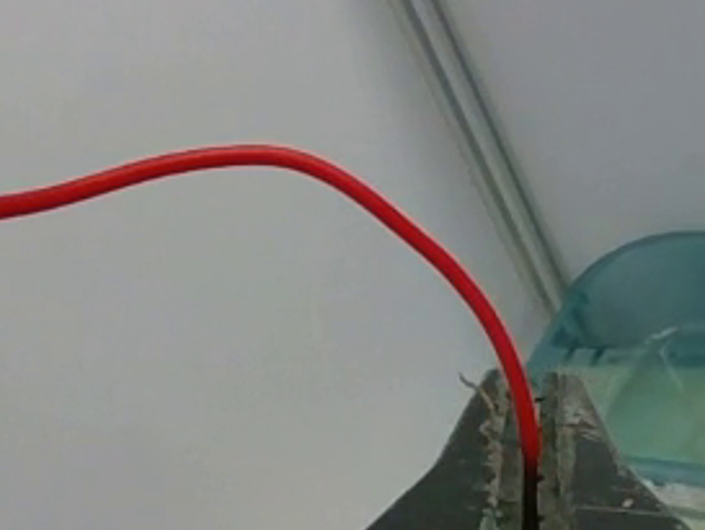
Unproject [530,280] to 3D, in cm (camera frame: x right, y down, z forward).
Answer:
(16.1, 1.4, 98.9)

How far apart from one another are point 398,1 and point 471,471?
2.538 ft

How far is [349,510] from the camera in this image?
0.81 metres

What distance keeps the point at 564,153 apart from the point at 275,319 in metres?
0.30

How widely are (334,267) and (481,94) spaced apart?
0.21 meters

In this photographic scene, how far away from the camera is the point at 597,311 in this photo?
0.95m

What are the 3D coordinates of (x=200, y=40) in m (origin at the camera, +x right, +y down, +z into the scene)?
(-0.090, -0.137, 0.704)

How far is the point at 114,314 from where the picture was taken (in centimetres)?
65.8

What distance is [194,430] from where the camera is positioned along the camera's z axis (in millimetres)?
702

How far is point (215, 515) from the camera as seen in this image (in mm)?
714

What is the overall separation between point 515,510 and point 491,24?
79.1 centimetres

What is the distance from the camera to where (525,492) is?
102 mm

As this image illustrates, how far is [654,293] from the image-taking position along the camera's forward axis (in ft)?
3.02

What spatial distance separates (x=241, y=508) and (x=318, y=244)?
184 millimetres

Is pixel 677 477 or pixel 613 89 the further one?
pixel 613 89

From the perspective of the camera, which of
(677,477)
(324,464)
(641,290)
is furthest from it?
(641,290)

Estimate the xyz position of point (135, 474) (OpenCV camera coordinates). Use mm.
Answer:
(-121, 120, 668)

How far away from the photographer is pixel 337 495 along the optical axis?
2.616ft

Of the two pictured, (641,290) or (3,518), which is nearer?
(3,518)

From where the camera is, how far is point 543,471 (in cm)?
10.7

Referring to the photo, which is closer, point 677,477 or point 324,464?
point 677,477

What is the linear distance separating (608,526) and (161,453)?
611mm

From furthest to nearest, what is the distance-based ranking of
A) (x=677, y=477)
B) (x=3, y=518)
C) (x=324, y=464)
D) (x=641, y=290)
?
(x=641, y=290) → (x=324, y=464) → (x=677, y=477) → (x=3, y=518)
